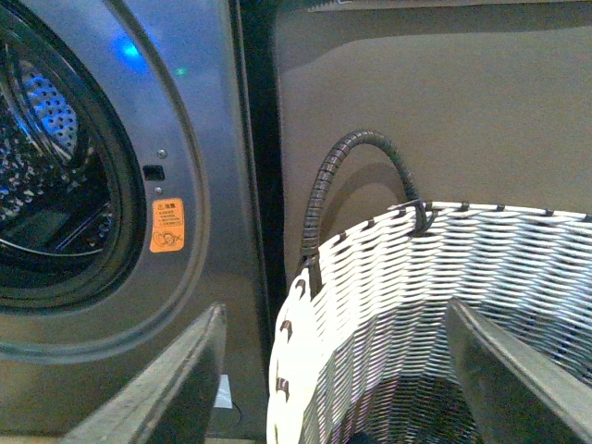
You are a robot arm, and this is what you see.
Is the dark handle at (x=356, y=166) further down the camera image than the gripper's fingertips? No.
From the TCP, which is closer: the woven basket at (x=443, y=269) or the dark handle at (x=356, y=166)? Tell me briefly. The dark handle is nearer.
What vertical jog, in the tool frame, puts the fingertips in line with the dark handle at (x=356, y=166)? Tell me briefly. The gripper should go 2.2 inches down.
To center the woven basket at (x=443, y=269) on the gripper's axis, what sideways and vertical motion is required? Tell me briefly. Go 5.6 inches right and 6.3 inches down.
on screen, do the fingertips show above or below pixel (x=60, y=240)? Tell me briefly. In the 2D image, the fingertips are below pixel (x=60, y=240).
